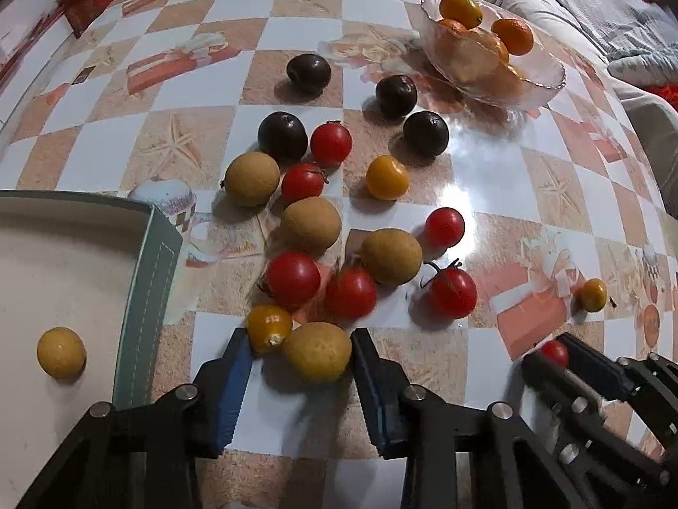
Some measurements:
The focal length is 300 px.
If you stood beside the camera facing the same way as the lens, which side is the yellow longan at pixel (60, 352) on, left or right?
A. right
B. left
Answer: B.
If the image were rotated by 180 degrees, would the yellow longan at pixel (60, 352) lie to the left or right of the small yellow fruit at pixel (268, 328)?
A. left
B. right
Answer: B.
